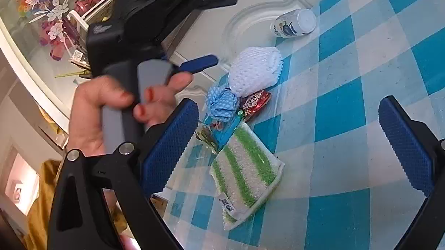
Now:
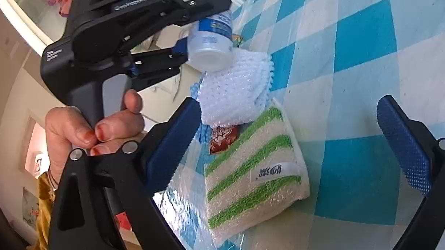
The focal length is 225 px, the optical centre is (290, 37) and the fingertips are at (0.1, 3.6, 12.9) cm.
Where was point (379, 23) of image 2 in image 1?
[352, 100]
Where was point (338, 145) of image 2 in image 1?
[320, 200]
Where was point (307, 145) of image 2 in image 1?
[295, 201]
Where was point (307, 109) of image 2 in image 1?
[293, 172]
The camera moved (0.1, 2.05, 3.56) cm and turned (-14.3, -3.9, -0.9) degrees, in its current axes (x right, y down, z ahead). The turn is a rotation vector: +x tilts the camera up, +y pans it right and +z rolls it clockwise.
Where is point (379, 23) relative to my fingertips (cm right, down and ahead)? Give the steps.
In image 1: (352, 100)
Lens distortion: too large to triangulate
Depth ~ 16.7 cm
Right of the camera ~ 6.9 cm
Down from the camera ~ -1.0 cm
From the fingertips = (right, down, depth) - fingertips = (6.9, -1.0, 16.7) - (0.1, 3.6, 12.9) = (6.8, -4.6, 3.8) cm
Is that point where the fingertips would close? no
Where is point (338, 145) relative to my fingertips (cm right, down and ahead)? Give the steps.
In image 1: (320, 200)
Lens distortion: too large to triangulate
Depth ~ 13.5 cm
Right of the camera ~ 3.2 cm
Down from the camera ~ 7.2 cm
From the fingertips = (right, down, depth) - fingertips = (3.2, 7.2, 13.5) - (0.1, 3.6, 12.9) = (3.1, 3.6, 0.6) cm
Is that point where the fingertips would close? no
